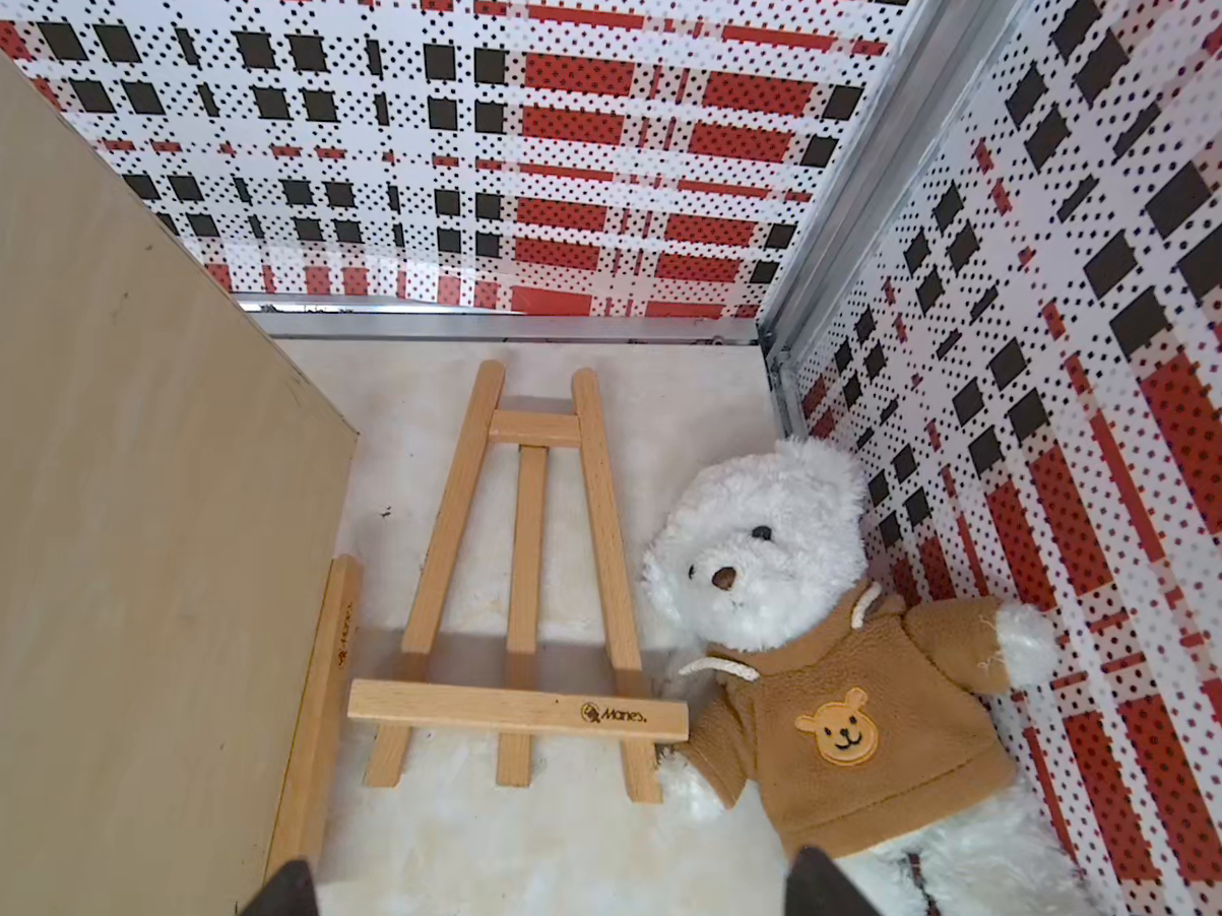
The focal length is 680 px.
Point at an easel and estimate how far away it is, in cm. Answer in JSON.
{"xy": [401, 702], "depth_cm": 38.0}
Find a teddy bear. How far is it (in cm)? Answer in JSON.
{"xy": [848, 719], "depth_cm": 36.1}
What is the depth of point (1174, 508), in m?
0.28
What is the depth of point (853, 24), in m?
0.40
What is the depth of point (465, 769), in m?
0.41
